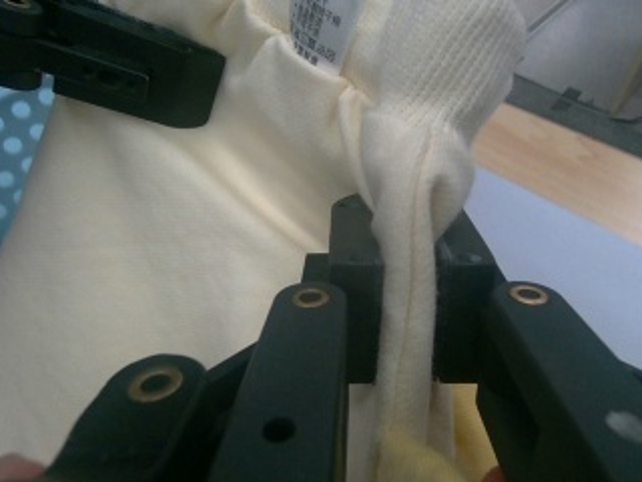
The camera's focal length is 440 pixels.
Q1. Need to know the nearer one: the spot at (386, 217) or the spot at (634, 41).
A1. the spot at (386, 217)

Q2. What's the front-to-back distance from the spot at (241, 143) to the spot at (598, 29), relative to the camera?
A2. about 150 centimetres

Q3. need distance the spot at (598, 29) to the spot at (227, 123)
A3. about 204 centimetres

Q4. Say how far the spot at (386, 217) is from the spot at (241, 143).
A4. about 6 centimetres

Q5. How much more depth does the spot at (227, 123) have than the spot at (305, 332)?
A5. about 6 centimetres

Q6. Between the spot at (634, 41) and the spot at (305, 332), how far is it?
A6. about 206 centimetres

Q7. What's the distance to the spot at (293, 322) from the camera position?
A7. about 7 centimetres

